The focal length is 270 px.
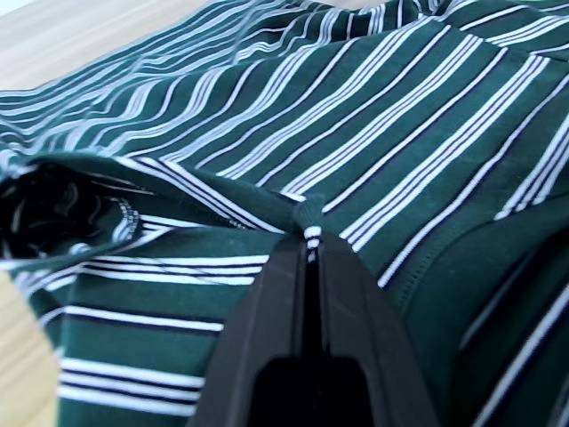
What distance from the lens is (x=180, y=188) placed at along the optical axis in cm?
10.3

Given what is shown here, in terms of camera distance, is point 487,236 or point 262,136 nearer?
point 487,236

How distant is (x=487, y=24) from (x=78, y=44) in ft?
1.365

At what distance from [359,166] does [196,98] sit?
107mm

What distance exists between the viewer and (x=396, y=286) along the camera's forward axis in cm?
8.1

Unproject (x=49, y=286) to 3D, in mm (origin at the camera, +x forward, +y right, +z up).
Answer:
(90, -81, -19)

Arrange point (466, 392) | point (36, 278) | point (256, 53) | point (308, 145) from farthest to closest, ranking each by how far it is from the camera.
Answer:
1. point (256, 53)
2. point (308, 145)
3. point (36, 278)
4. point (466, 392)

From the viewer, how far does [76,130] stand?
0.156 m

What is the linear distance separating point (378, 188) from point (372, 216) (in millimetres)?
15

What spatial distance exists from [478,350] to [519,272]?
2.4cm

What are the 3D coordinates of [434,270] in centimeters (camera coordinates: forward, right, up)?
(8.1, 4.3, -1.2)

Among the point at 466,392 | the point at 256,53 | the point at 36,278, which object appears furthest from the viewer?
the point at 256,53

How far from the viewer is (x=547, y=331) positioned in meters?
0.061

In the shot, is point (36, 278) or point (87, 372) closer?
point (87, 372)

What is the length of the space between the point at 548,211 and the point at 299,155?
93mm

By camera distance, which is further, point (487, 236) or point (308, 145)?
point (308, 145)

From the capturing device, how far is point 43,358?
0.116 meters

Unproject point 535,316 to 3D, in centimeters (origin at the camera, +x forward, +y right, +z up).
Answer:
(6.4, 5.9, -2.1)

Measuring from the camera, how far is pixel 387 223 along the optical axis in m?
0.097

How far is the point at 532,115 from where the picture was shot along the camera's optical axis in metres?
0.118

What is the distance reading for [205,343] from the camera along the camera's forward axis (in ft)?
0.226

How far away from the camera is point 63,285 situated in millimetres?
89

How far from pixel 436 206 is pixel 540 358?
0.180ft
